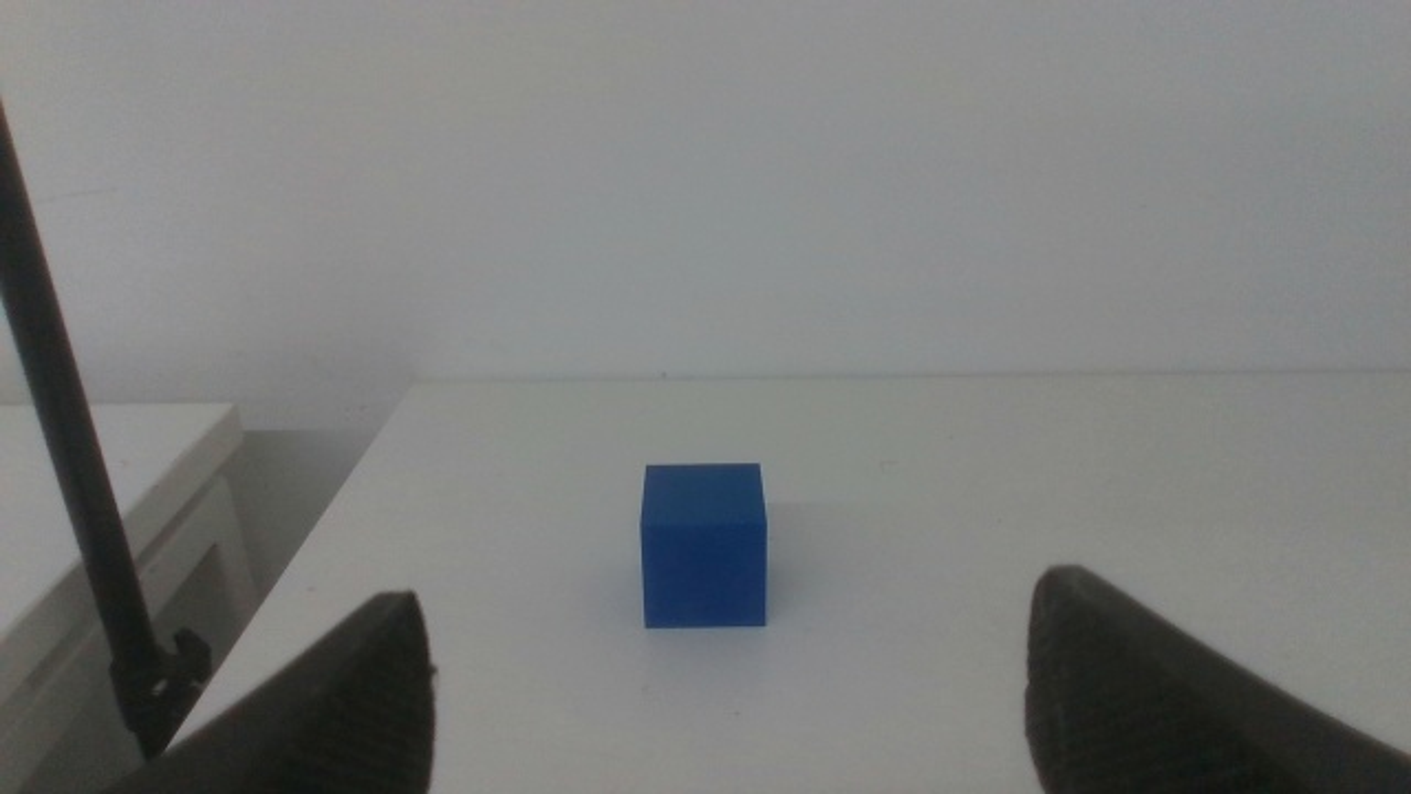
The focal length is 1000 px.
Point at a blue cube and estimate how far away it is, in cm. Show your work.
Location: (702, 499)
Edges: (704, 466), (704, 625)
Span in pixels = 625 − 466 = 159 px
Physical span ≈ 6.8 cm
Depth = focal length × physical span / span in pixels = 1000 × 6.8 / 159 = 42.8 cm
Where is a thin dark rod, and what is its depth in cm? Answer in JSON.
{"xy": [100, 543], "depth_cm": 45.0}
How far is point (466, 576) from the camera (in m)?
0.463
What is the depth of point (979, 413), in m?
0.606
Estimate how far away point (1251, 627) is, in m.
0.412
